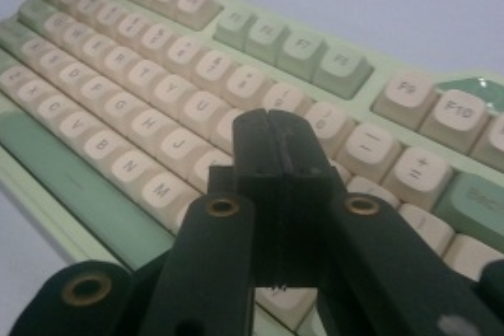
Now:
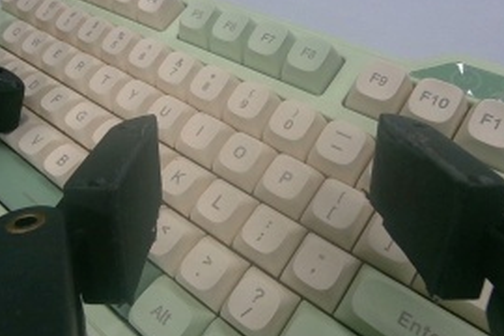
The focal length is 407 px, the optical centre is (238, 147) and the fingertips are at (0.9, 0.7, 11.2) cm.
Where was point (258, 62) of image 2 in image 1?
[292, 65]
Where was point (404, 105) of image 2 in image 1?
[429, 113]
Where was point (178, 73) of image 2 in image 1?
[215, 71]
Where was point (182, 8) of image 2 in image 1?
[218, 10]
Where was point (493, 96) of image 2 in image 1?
out of view
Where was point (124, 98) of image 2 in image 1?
[162, 90]
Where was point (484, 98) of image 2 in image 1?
out of view
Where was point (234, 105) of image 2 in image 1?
[268, 104]
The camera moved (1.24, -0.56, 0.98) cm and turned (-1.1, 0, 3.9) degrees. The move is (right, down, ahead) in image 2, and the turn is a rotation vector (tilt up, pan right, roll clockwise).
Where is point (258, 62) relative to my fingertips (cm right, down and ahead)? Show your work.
Same point in image 1: (292, 65)
Lens distortion: small
Without the rotation = (292, 65) rotated by (1.1, 0, -3.9) degrees = (286, 53)
Disparity in x = 286 - 258 = 28 px
Pixels from centre = 286 - 238 = 48 px
Depth = (focal length × move right - pixels from centre × move ahead) / disparity = (407 × 1.24 - 48 × 0.98) / 28 = (504.68 - 47.04) / 28 = 457.64 / 28 = 16.3 cm
Right of the camera = (x - centre x) × depth / focal length = (258 - 238) × 16.3 / 407 = 0.8 cm
Down from the camera = (y - centre y) × depth / focal length = (62 - 147) × 16.3 / 407 = -3.4 cm
Offset = (right, down, depth) - fingertips = (0.8, -3.4, 16.3) - (0.9, 0.7, 11.2) = (-0.1, -4.1, 5.1) cm
Between the fingers? no
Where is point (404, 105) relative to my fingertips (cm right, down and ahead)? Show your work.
Same point in image 1: (429, 113)
Lens distortion: small
Without the rotation = (429, 113) rotated by (1.1, 0, -3.9) degrees = (426, 92)
Disparity in x = 426 - 404 = 22 px
Pixels from centre = 426 - 238 = 188 px
Depth = (focal length × move right - pixels from centre × move ahead) / disparity = (407 × 1.24 - 188 × 0.98) / 22 = (504.68 - 184.24) / 22 = 320.44 / 22 = 14.6 cm
Right of the camera = (x - centre x) × depth / focal length = (404 - 238) × 14.6 / 407 = 6.0 cm
Down from the camera = (y - centre y) × depth / focal length = (105 - 147) × 14.6 / 407 = -1.5 cm
Offset = (right, down, depth) - fingertips = (6.0, -1.5, 14.6) - (0.9, 0.7, 11.2) = (5.1, -2.2, 3.4) cm
Between the fingers? no
